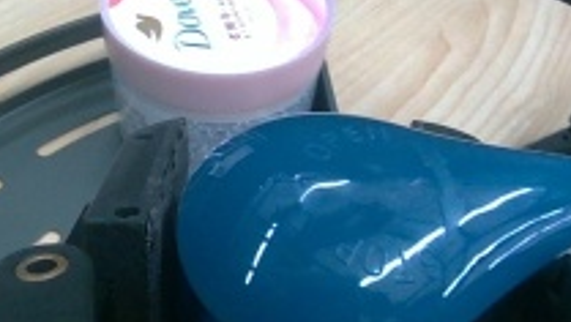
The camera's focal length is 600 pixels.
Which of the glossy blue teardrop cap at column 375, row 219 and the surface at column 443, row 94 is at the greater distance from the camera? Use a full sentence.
In terms of distance to the camera, between the glossy blue teardrop cap at column 375, row 219 and the surface at column 443, row 94 the larger belongs to the surface at column 443, row 94.
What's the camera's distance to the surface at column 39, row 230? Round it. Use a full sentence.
The surface at column 39, row 230 sits 0.24 m from the camera.
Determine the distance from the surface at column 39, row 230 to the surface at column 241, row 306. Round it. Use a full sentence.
The distance of the surface at column 39, row 230 from the surface at column 241, row 306 is about 0.20 m.
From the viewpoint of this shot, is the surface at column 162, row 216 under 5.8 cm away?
no
